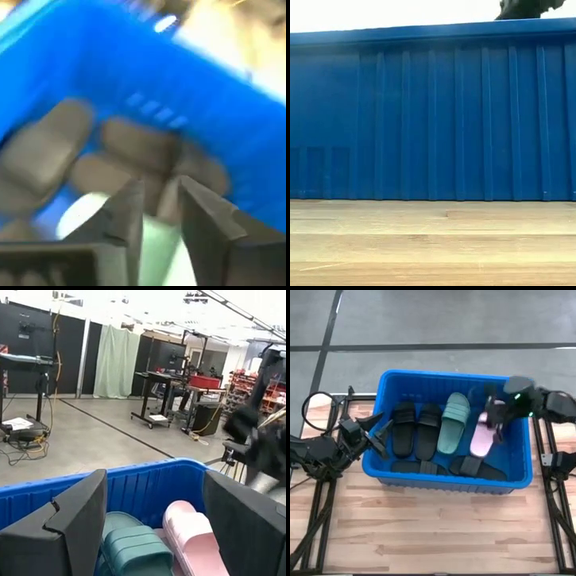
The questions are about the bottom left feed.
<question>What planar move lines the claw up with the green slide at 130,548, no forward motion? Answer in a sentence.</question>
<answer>To face the green slide at 130,548 head-on, the hand should translate 1.4 cm left and 25.7 cm down.</answer>
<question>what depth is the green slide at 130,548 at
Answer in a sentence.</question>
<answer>The scene depth at the green slide at 130,548 is 41.4 cm.</answer>
